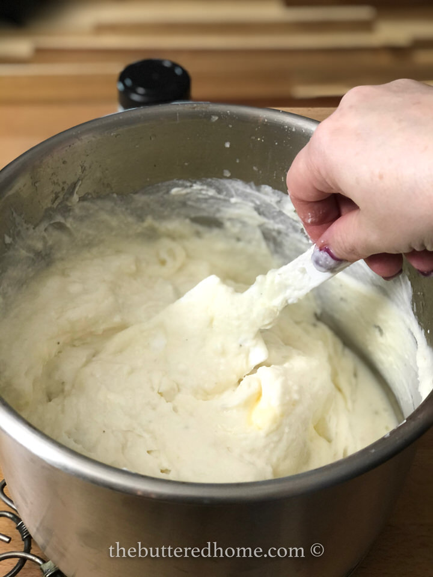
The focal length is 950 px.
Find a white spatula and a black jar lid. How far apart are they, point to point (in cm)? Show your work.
White spatula: pixel (219, 326), depth ≈ 51.5 cm
Black jar lid: pixel (153, 83), depth ≈ 57.9 cm
Gap across the image ≈ 15.1 cm
Depth gap = 57.9 - 51.5 = 6.4 cm
Straight-line distance = √(gap across the image² + depth gap²) = √(15.1² + 6.4²) = 16.4 cm
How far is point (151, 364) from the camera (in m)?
0.513
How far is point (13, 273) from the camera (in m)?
0.502
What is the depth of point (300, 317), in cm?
56.6
